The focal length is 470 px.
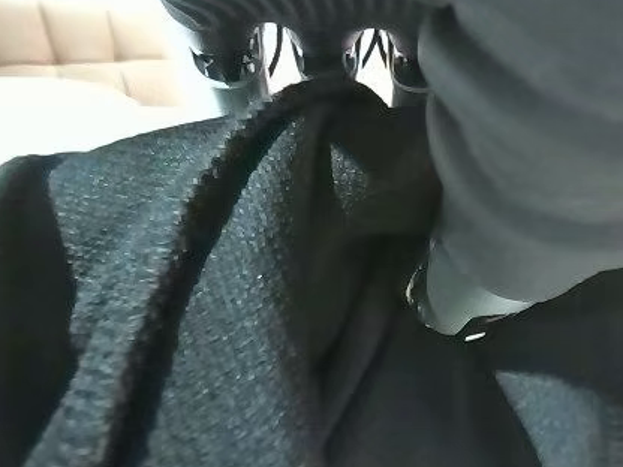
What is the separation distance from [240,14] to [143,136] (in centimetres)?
2.1

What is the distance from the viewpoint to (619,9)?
2.9 cm

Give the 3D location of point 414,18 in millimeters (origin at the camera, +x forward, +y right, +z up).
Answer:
(49, 11, 22)

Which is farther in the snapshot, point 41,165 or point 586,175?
point 41,165

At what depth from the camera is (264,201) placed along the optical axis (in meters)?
0.056

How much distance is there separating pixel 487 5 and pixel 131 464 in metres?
0.052

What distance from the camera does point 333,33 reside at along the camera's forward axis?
2.17 inches

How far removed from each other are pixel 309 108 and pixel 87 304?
0.117 ft

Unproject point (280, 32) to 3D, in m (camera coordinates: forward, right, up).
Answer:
(0.067, -0.004, 0.027)

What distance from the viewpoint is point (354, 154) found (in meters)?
0.062

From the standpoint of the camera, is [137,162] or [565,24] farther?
[137,162]

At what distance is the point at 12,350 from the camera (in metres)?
0.051

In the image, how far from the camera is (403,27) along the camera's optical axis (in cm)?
5.0

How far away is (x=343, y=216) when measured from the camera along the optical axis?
61 millimetres

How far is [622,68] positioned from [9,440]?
6.3 centimetres

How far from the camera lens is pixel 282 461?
1.79 inches
